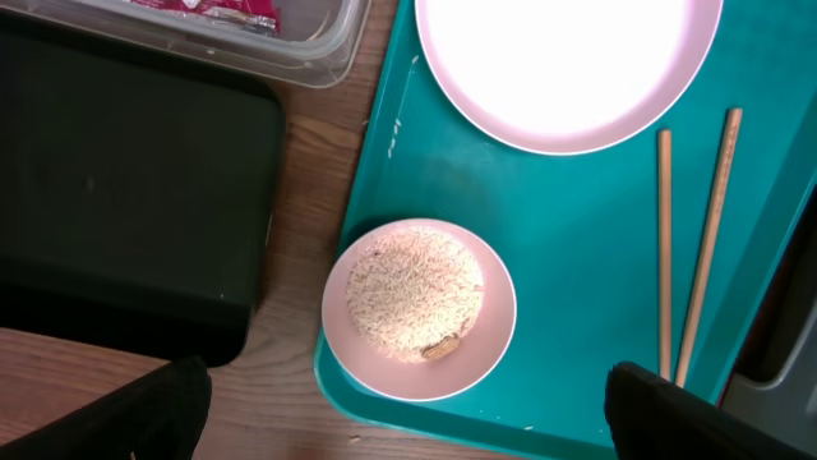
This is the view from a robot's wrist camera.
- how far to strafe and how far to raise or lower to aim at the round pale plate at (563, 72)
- 10.2 cm right, 4.7 cm up
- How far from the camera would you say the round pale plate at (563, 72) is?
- about 27.3 cm
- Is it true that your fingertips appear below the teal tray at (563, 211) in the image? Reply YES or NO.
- YES
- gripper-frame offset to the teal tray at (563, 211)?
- 10.9 cm right, 4.4 cm down, 19.9 cm forward
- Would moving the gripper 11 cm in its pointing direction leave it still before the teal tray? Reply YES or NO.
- YES
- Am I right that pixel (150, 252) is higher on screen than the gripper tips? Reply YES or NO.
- YES
